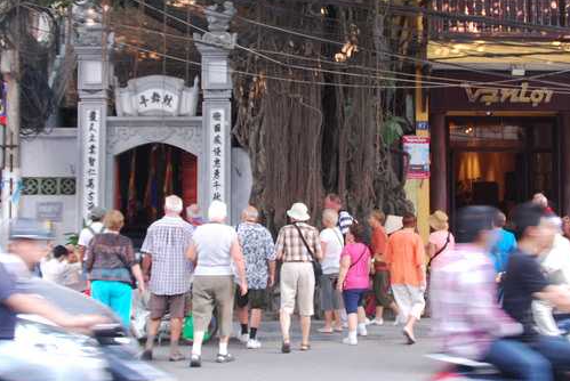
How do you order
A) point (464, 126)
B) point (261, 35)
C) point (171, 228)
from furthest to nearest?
point (464, 126) > point (261, 35) > point (171, 228)

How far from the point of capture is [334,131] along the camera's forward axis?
15.6 metres

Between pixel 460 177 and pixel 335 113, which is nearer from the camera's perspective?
pixel 335 113

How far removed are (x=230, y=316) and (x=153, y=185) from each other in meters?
8.41

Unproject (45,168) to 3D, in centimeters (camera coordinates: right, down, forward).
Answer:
(-455, -43, 1806)

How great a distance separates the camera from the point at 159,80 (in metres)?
16.3

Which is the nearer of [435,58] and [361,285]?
[361,285]

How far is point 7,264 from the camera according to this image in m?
5.48

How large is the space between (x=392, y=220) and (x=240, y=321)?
3081 mm

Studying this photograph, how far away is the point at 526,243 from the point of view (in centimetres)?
582

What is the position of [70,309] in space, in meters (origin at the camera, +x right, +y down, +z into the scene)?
(-1.71, 0.95, 7.67)

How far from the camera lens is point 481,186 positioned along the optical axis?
732 inches

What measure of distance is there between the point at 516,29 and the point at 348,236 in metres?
4.98

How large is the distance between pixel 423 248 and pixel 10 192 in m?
6.66

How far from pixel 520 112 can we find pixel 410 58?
3624 mm

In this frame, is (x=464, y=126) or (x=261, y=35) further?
(x=464, y=126)

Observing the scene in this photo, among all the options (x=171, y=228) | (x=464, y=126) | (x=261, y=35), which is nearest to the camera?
(x=171, y=228)

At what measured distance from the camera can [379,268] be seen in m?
14.4

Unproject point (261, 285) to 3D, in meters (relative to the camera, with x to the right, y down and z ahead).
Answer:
(-0.30, 1.19, 11.99)

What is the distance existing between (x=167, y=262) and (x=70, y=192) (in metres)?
7.56

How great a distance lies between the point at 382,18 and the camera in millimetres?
15204

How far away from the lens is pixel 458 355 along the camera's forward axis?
18.5 feet

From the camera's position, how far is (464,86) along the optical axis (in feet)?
55.2
